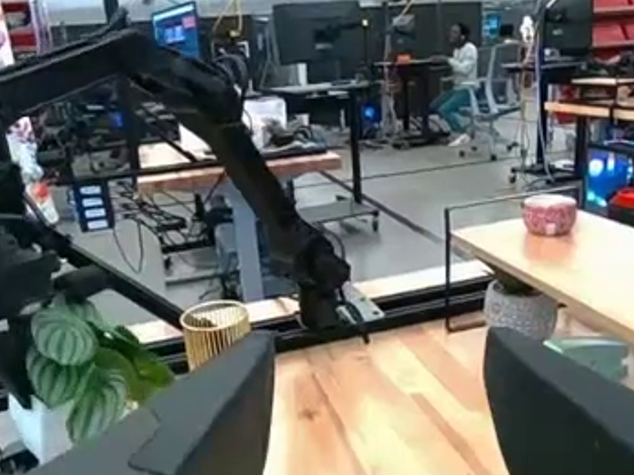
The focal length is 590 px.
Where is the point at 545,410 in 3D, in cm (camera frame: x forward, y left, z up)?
(8.1, -3.2, -2.4)

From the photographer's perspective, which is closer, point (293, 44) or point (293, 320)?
point (293, 320)

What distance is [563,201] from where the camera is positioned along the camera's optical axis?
2.339ft

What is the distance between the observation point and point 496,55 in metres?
4.64

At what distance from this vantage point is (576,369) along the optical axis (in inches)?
3.38

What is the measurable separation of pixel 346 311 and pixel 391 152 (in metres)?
4.46

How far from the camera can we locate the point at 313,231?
0.77 metres

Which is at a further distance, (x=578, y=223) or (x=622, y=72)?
(x=622, y=72)

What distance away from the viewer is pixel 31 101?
1.728 feet

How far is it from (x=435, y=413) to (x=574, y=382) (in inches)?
23.30

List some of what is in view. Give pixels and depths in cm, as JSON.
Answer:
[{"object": "white pot", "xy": [48, 428], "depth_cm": 51.4}]

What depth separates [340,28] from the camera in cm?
374.7

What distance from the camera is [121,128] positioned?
232.5cm

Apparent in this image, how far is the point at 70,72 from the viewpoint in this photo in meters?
0.54

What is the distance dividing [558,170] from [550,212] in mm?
3747

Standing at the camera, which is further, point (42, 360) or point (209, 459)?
point (42, 360)

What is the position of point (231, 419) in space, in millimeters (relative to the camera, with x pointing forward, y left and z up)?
(76, 11, -23)

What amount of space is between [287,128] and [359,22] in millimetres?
1590
